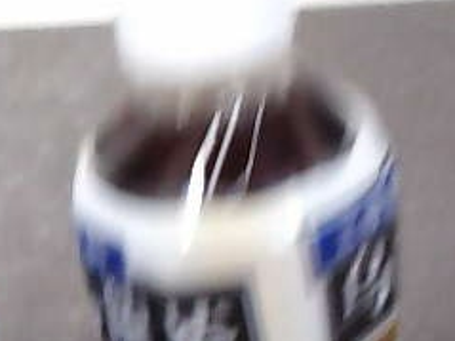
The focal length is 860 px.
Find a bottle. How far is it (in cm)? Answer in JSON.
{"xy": [237, 185], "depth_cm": 14.3}
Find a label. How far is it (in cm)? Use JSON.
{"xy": [250, 330], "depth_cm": 15.2}
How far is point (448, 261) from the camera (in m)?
0.36
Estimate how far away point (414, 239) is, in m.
0.38
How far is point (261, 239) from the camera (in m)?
0.14
